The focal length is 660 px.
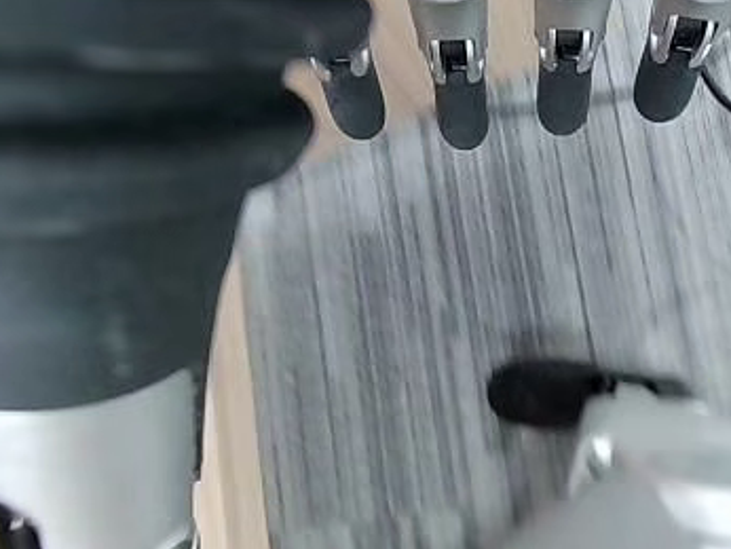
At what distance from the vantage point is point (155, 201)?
0.052 metres

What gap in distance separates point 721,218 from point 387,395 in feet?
1.153

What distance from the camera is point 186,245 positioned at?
0.192ft

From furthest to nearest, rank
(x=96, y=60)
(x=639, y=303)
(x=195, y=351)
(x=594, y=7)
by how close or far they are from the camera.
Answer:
(x=639, y=303), (x=594, y=7), (x=195, y=351), (x=96, y=60)

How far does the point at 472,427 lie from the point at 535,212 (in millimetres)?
214

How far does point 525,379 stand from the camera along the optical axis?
59.4 centimetres

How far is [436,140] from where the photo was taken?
2.186 feet

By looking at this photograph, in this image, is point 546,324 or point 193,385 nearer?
point 193,385

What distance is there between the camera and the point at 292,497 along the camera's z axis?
66.0 cm

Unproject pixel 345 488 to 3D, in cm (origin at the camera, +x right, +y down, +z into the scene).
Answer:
(-1.8, 20.6, 64.5)

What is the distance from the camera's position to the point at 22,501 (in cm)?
6.6

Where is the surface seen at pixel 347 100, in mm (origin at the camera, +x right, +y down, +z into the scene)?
(-4, -42, 161)

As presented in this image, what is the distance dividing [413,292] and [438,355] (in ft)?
0.221

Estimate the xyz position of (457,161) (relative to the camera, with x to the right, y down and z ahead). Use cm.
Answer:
(9.3, -11.3, 65.6)

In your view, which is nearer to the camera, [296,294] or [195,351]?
[195,351]

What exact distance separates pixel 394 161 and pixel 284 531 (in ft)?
1.249

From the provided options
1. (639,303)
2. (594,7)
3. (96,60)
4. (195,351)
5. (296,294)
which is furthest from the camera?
(296,294)

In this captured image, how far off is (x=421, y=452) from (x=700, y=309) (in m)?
0.288

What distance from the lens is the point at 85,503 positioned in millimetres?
69

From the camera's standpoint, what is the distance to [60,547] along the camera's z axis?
0.236 feet

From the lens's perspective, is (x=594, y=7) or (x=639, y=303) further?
(x=639, y=303)

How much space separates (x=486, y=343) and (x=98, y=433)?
22.71 inches

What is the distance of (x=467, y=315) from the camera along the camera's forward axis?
63.1 cm
